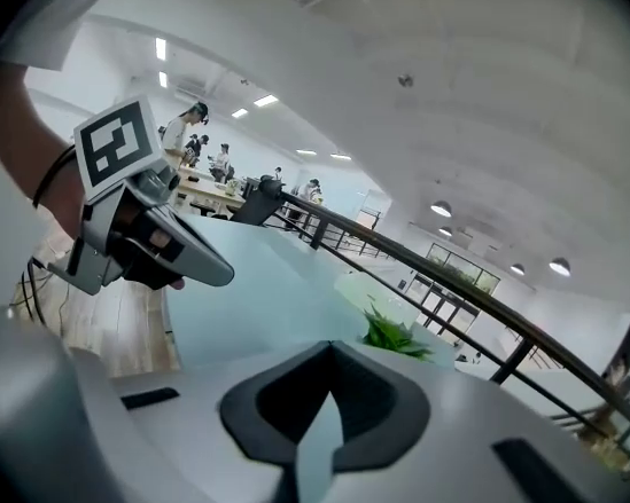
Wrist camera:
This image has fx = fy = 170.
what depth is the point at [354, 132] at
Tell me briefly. The point at [354, 132] is at a depth of 113.5 in.
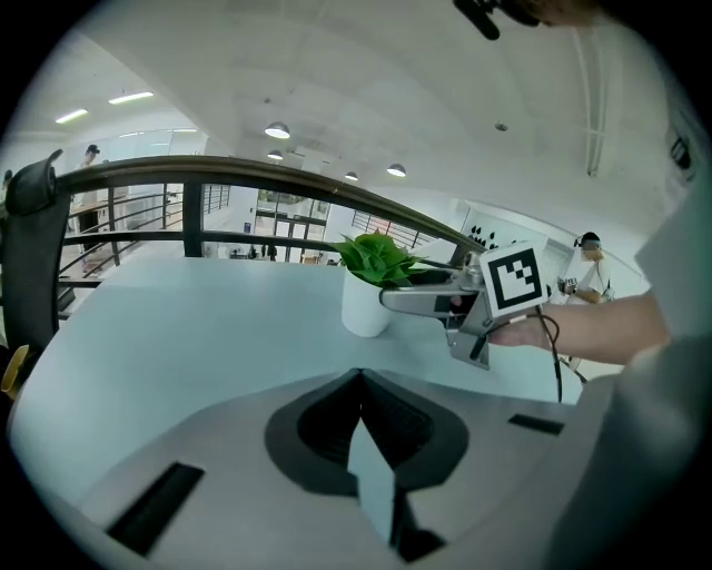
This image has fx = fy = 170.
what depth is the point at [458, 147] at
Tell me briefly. The point at [458, 147] is at a depth of 125.5 in.
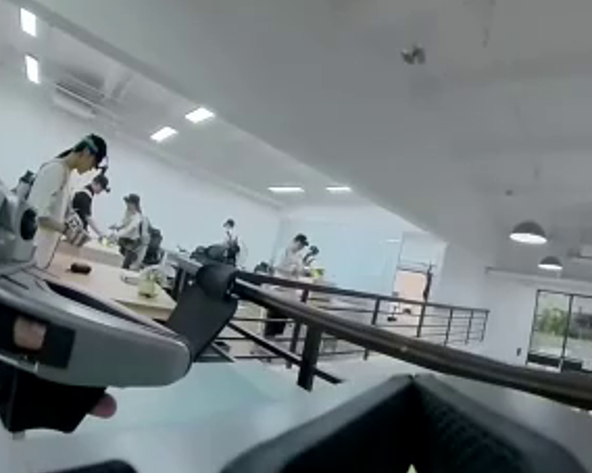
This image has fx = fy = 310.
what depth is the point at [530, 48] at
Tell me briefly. The point at [530, 48] is at a depth of 85.2 in.
